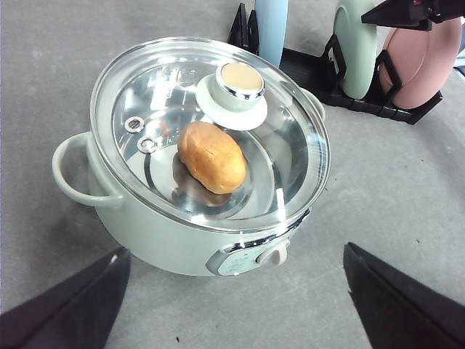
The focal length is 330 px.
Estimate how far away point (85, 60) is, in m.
0.51
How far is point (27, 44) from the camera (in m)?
0.49
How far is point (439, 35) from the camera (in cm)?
52.5
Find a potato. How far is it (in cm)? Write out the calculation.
Pixel: (212, 156)
Opposite edges: (184, 128), (240, 185)
Apparent size = sqrt((240 - 184)^2 + (185 - 128)^2) = 80 px
Physical size ≈ 9.1 cm
Depth = focal length * physical size / apparent size = 330 * 9.1 / 80 = 37.5 cm
